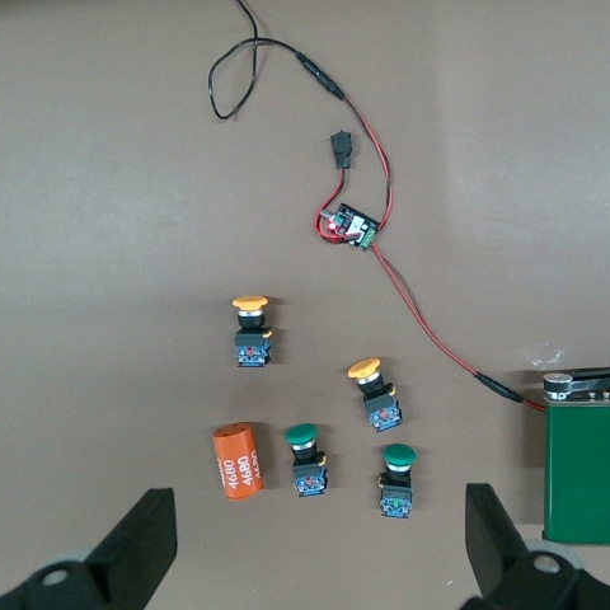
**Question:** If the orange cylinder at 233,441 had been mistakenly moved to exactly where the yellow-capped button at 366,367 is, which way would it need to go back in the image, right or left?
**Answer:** Left

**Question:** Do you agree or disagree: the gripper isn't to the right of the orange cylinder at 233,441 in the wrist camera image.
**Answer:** Disagree

